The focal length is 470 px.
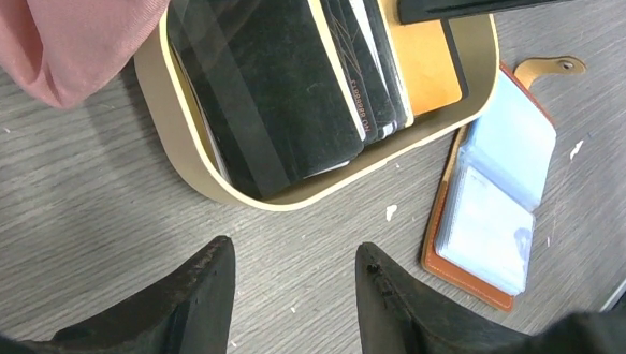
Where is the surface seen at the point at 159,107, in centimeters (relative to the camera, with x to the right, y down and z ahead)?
(-5.7, -2.5, 17.0)

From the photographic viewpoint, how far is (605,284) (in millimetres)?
444

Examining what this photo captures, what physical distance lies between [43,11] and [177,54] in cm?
8.6

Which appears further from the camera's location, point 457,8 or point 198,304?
point 457,8

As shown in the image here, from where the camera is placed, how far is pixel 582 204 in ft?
1.366

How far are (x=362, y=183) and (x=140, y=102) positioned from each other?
0.126 m

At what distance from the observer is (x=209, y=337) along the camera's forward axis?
0.103m

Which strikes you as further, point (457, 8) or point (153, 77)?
point (457, 8)

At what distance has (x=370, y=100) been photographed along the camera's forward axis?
0.221 m

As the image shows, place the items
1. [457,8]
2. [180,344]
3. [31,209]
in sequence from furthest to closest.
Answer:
[457,8] > [31,209] > [180,344]

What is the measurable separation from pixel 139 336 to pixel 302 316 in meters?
0.174

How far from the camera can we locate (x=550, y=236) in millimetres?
382

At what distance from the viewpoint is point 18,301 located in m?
0.160

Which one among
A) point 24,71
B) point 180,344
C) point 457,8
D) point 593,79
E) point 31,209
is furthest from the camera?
point 593,79

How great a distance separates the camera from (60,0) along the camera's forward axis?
8.7cm

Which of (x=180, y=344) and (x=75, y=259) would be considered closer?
(x=180, y=344)

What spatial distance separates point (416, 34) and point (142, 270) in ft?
0.589

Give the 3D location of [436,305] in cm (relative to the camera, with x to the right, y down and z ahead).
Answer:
(2.3, 2.4, 8.8)

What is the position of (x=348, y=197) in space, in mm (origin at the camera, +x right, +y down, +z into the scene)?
(19, 11, 253)

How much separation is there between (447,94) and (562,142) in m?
0.187

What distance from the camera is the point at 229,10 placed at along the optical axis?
0.178 metres

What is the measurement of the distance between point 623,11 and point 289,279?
1.479 ft

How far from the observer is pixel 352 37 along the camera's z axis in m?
0.214
